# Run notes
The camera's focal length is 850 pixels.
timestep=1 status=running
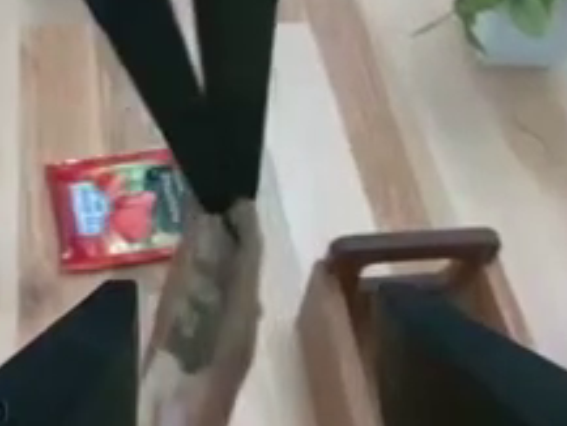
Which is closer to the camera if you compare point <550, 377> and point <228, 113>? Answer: point <550, 377>
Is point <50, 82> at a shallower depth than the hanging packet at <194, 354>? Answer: no
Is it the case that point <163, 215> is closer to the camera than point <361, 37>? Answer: yes
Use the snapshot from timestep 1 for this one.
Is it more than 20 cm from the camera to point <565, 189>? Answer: yes
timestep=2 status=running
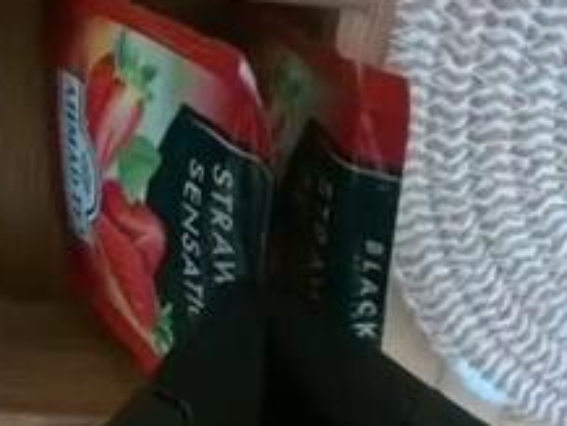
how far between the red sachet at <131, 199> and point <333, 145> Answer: 3.6 cm
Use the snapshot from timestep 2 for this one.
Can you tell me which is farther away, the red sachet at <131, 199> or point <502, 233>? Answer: point <502, 233>
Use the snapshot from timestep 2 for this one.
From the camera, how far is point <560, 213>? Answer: 19.3 cm
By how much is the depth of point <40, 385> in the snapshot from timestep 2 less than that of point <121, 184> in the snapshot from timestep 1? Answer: 27.1 cm
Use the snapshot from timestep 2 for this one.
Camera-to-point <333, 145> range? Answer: 10.5 cm
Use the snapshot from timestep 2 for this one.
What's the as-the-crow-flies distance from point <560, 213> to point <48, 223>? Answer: 11.0 cm
